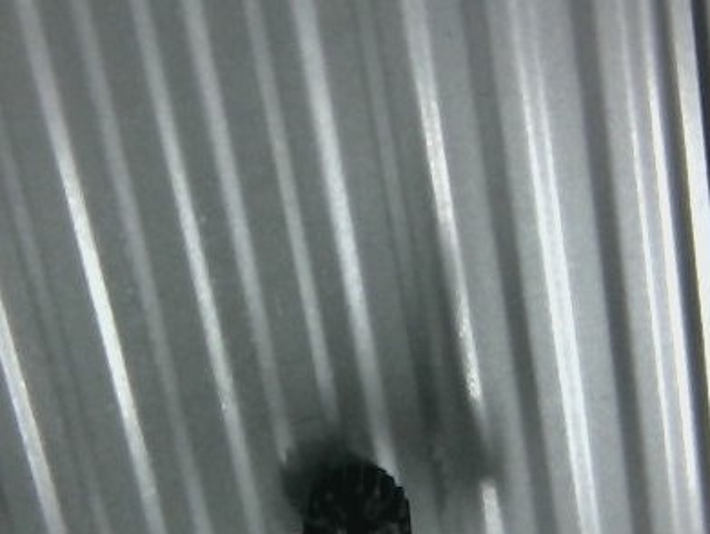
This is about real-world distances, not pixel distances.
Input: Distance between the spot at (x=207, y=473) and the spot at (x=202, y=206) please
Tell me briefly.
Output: Approximately 0.055 metres.
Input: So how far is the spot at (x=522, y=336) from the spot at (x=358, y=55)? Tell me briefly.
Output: Estimated: 0.064 metres.
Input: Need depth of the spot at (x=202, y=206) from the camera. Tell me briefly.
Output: It's 0.162 metres away.
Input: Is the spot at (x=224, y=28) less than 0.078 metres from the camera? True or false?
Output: false
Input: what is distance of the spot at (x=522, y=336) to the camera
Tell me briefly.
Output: 0.168 metres or so.
